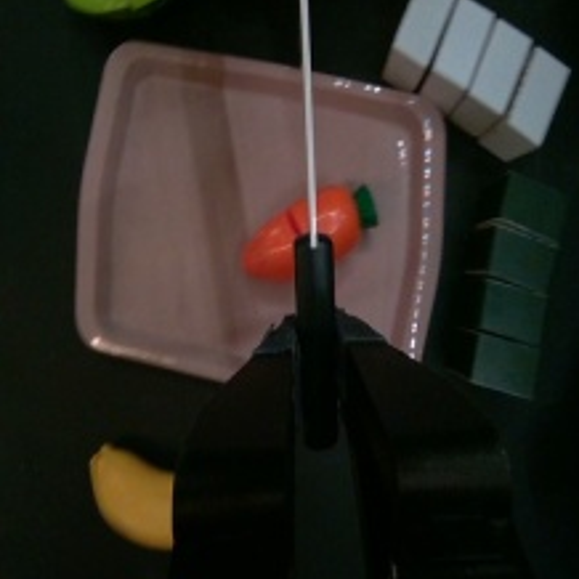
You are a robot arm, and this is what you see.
the surface at (38, 203) camera distance = 25.7 centimetres.
the surface at (43, 460) distance from lens = 25.5 centimetres.
distance from camera to the surface at (70, 261) = 25.8 centimetres.
camera-to-surface at (519, 232) distance = 22.4 centimetres.
